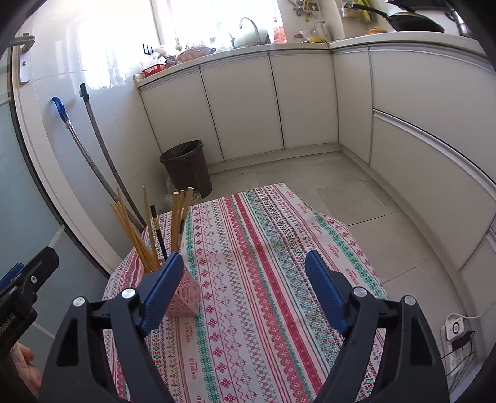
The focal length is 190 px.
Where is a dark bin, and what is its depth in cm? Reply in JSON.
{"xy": [185, 162], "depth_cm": 92.2}
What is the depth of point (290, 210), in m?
0.464
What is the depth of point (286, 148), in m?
1.200
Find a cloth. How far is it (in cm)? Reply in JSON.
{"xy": [260, 340], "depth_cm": 24.3}
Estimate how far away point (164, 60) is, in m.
0.935
